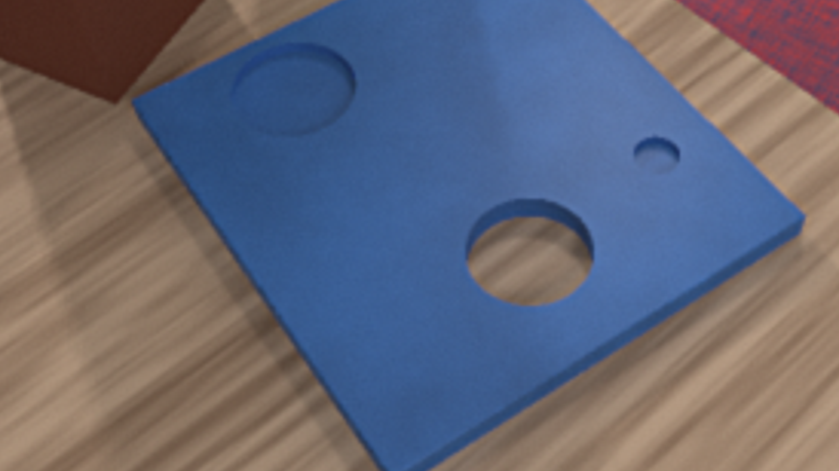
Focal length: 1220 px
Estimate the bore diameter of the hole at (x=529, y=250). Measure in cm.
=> Approximately 4.0 cm
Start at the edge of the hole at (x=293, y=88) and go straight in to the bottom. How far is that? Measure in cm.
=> Approximately 0.5 cm
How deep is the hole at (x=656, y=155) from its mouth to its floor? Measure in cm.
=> Approximately 0.3 cm
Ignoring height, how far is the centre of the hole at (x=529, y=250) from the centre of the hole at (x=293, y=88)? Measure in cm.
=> Approximately 10.4 cm
